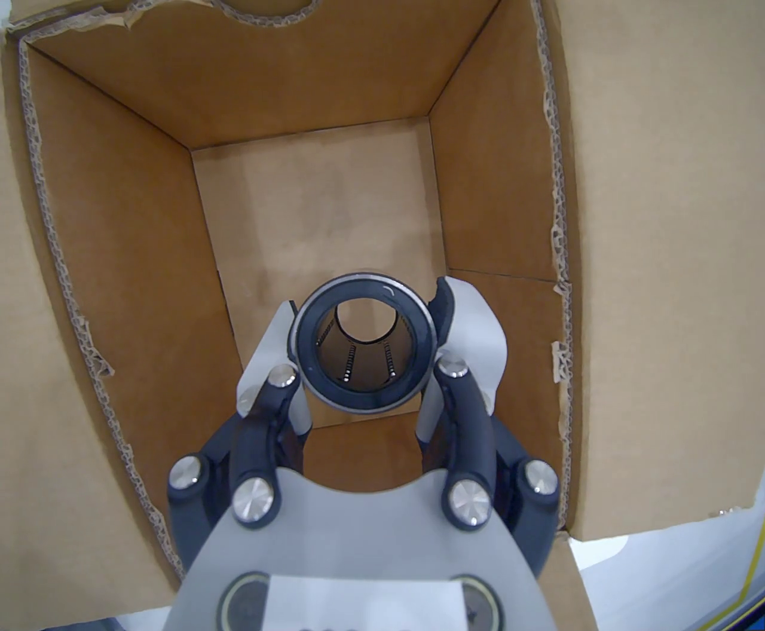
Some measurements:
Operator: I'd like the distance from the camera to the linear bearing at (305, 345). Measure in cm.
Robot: The depth is 9.7 cm.
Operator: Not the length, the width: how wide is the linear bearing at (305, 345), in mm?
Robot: Something like 49 mm.
